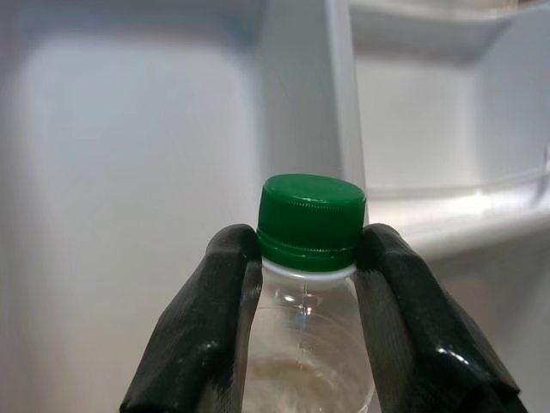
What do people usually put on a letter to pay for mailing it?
A postage stamp
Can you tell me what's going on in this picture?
Two black gripper fingers are around the top of a clear plastic bottle with a green cap, in front of pale, smooth molded compartments.
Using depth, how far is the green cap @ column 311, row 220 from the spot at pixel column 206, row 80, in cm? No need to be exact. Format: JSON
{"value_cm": 11}
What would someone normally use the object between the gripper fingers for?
It is normally used to hold drinks or other liquids.
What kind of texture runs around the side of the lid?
Fine vertical ridges
